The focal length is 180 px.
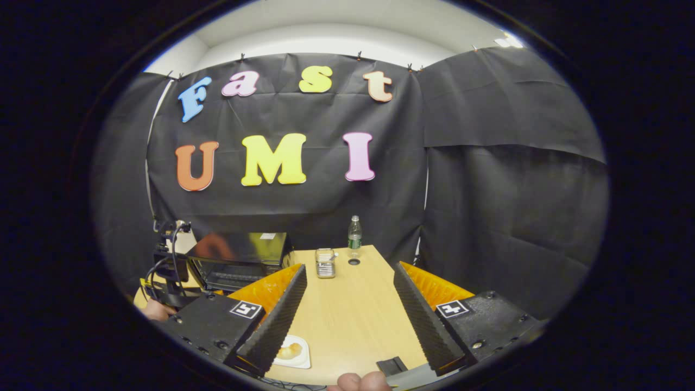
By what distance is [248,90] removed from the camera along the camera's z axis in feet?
2.254

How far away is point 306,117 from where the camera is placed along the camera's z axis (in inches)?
33.19

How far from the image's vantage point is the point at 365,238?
104.3 cm

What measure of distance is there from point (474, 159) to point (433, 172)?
1.082ft

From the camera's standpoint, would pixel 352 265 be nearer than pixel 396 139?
Yes

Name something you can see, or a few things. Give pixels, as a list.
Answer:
- food (289, 350)

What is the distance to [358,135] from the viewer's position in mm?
926

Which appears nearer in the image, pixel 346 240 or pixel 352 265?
pixel 352 265

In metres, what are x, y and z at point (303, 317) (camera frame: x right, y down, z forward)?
(-0.132, 0.398, 0.390)

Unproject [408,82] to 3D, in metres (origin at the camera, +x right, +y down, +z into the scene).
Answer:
(0.434, -0.960, 0.927)

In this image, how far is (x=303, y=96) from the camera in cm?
81.2

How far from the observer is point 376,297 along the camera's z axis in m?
0.492

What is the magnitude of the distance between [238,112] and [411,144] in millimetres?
1068

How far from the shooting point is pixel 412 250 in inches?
45.51

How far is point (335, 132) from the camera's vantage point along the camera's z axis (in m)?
0.899

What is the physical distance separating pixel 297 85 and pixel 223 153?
0.609m

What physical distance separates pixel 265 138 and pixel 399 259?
1222 millimetres

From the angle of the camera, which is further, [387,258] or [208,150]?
[387,258]
